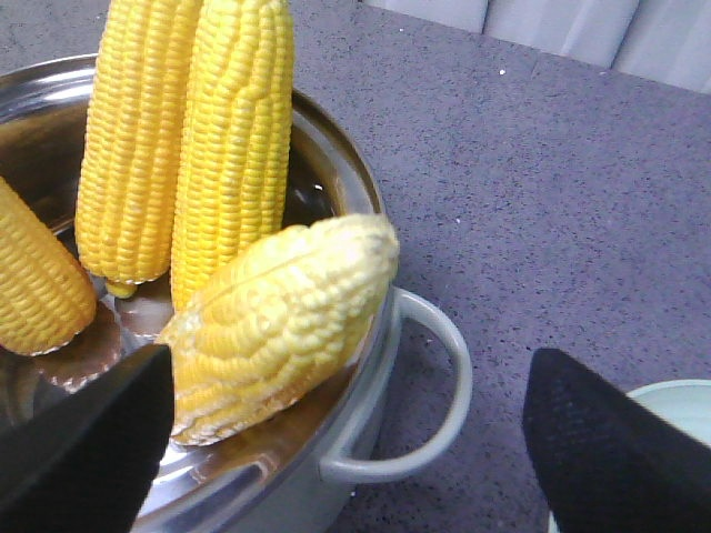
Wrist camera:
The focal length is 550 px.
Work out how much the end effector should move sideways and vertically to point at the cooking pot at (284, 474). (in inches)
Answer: left by 0.9; down by 2.3
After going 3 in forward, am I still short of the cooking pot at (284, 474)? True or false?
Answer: False
